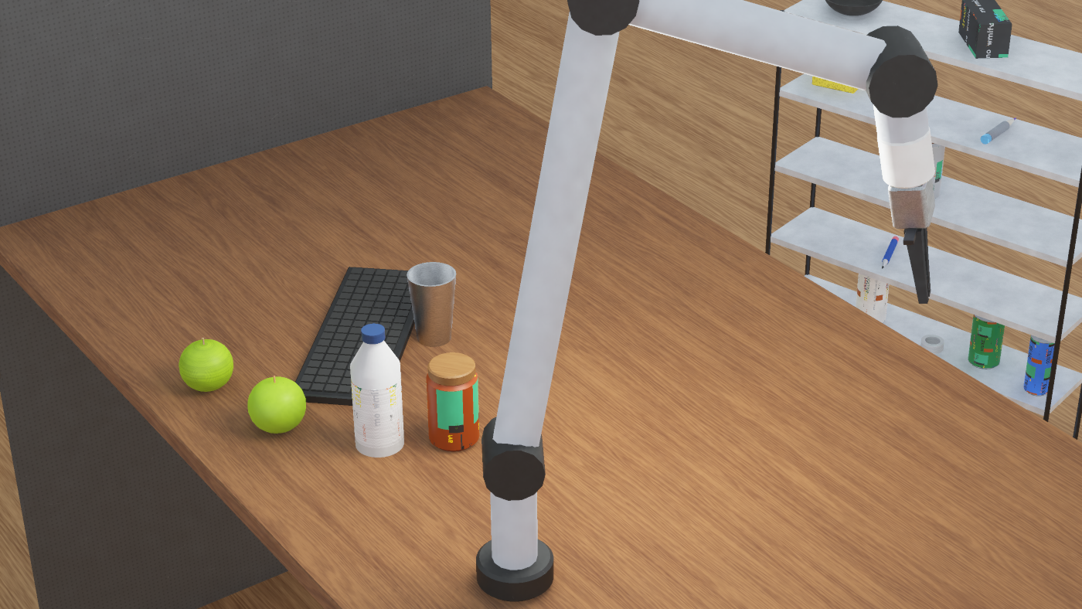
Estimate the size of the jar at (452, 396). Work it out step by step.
Actual size ≈ 13.0 cm
Opposite edges: (450, 352), (455, 450)
Size in the image = sqrt((455 - 450)^2 + (450 - 352)^2) = 98 px
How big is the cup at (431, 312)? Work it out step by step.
Actual size ≈ 12.1 cm
Opposite edges: (431, 262), (431, 346)
Size in the image = 346 - 262 = 84 px
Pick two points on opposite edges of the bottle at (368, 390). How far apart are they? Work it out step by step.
Actual size ≈ 6.3 cm
Opposite edges: (351, 392), (400, 389)
Size in the image = sqrt((400 - 351)^2 + (392 - 389)^2) = 49 px
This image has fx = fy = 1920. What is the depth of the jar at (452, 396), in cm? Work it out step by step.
Distance = focal length * actual size / size in the image = 1920 * 13.0 / 98 = 254.7 cm
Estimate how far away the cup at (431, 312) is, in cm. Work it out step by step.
Distance = focal length * actual size / size in the image = 1920 * 12.1 / 84 = 276.6 cm
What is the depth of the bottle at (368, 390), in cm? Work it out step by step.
Distance = focal length * actual size / size in the image = 1920 * 6.3 / 49 = 246.9 cm
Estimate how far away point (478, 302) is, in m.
2.863
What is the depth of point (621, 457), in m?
2.516
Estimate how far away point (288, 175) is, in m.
3.229
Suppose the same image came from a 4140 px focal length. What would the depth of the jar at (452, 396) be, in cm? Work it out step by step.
Distance = focal length * actual size / size in the image = 4140 * 13.0 / 98 = 549.2 cm
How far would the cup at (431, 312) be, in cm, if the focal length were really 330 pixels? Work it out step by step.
Distance = focal length * actual size / size in the image = 330 * 12.1 / 84 = 47.5 cm
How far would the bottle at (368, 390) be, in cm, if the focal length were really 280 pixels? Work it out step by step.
Distance = focal length * actual size / size in the image = 280 * 6.3 / 49 = 36.0 cm
